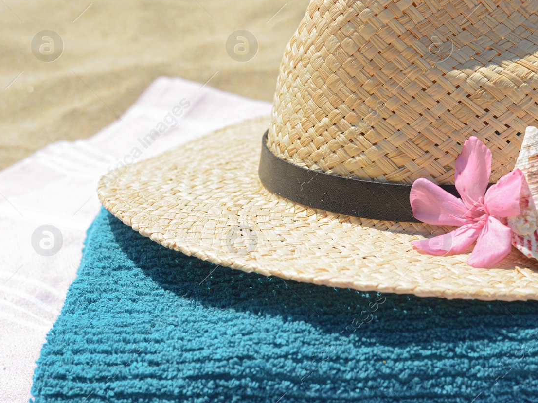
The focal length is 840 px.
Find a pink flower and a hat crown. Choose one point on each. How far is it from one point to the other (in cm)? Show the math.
Pink flower: at (472, 208), depth ≈ 35.0 cm
Hat crown: at (475, 46), depth ≈ 36.3 cm
Offset in the image plane ≈ 6.9 cm
Depth offset = 36.3 - 35.0 = 1.3 cm
Distance = √(offset in the image plane² + depth offset²) = √(6.9² + 1.3²) = 7.0 cm
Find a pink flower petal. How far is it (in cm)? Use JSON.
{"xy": [449, 241], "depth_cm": 35.0}
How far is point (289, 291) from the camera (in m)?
0.36
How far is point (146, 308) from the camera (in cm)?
37.1
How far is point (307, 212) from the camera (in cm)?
38.8
